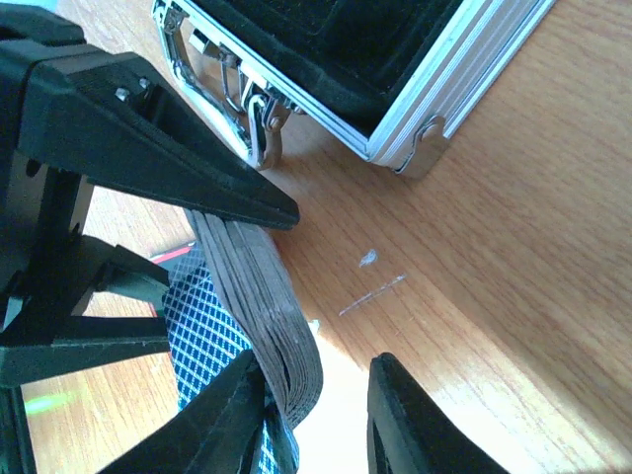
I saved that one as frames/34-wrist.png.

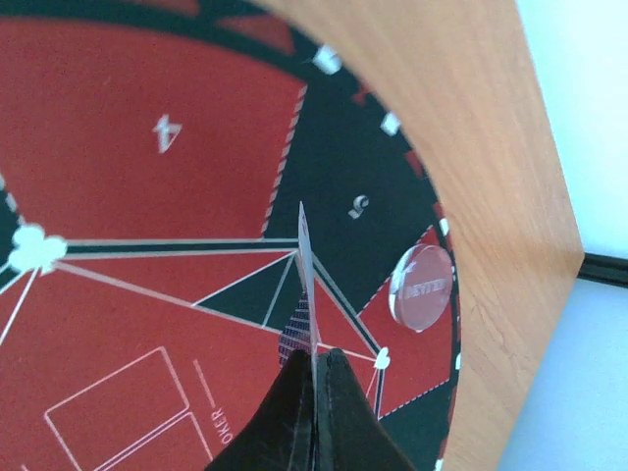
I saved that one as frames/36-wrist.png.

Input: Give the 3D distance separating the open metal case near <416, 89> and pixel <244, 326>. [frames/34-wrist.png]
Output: Straight-line distance, the open metal case near <416, 89> to pixel <244, 326>: 70 mm.
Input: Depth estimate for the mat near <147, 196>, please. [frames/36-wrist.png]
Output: Looking through the camera, the mat near <147, 196> is about 150 mm away.
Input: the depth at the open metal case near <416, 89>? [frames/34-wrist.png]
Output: The camera depth at the open metal case near <416, 89> is 93 mm.
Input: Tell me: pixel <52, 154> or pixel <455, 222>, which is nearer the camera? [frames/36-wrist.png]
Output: Between pixel <52, 154> and pixel <455, 222>, the one closer to the camera is pixel <52, 154>.
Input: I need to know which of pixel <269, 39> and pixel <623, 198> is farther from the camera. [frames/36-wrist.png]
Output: Between pixel <269, 39> and pixel <623, 198>, the greater distance from the camera belongs to pixel <623, 198>.
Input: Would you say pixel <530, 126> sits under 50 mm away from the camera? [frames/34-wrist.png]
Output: no
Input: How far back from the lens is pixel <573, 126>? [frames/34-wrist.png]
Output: From where the picture was taken, pixel <573, 126> is about 99 mm away.
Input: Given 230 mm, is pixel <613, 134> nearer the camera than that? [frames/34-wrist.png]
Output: yes
